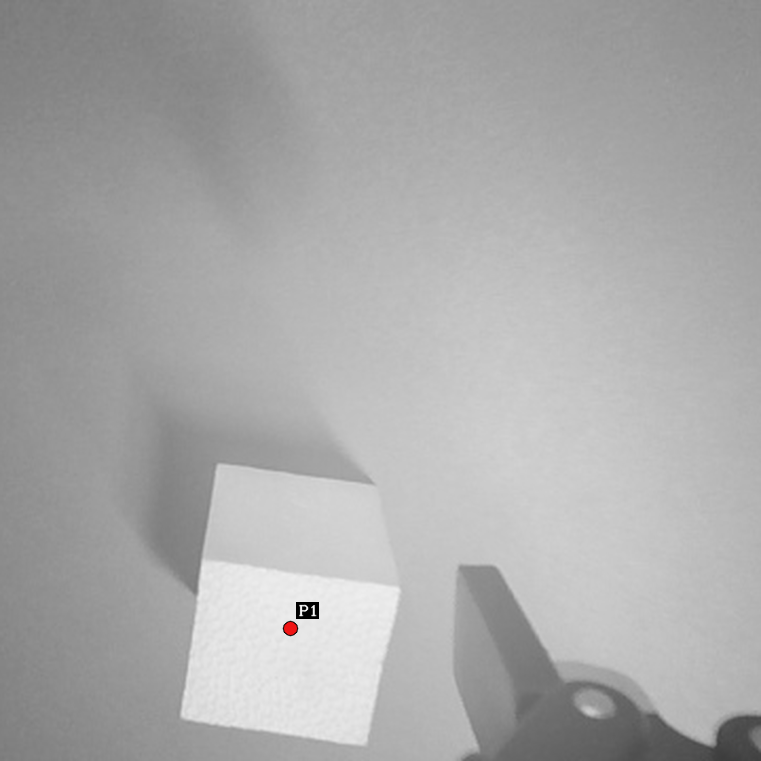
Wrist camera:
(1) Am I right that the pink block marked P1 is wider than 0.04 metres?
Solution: Yes.
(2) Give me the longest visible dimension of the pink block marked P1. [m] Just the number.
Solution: 0.084
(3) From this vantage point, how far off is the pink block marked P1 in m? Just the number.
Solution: 0.246
